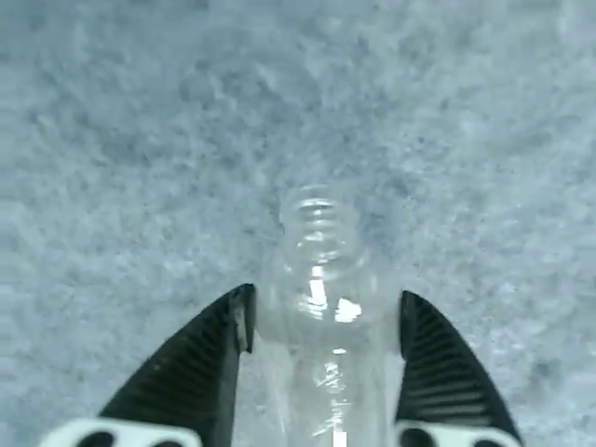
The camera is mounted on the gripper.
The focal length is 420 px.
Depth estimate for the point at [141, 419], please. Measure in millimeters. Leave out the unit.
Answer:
76
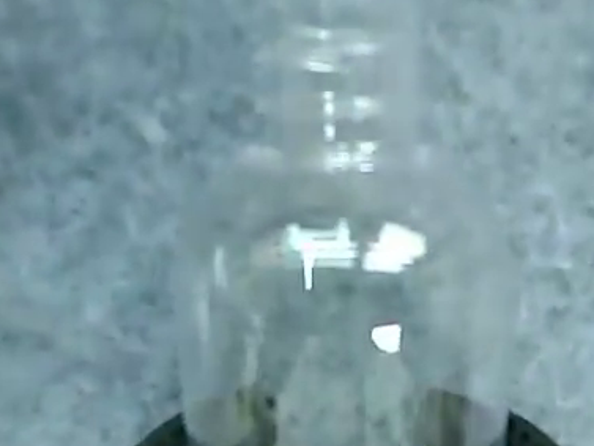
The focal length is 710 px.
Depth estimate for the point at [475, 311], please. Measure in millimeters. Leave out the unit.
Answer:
106
